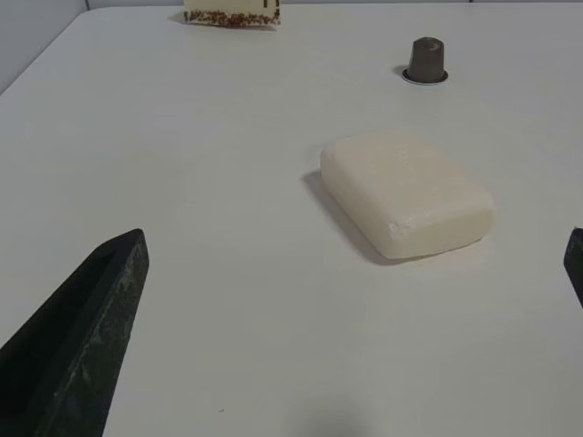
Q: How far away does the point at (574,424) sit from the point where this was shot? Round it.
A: 23 cm
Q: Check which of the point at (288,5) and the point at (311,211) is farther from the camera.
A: the point at (288,5)
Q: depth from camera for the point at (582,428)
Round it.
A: 22 cm
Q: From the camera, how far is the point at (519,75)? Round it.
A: 48 cm
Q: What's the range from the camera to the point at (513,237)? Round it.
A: 31 cm
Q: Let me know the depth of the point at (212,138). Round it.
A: 41 cm
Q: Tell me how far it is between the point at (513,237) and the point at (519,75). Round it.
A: 22 cm
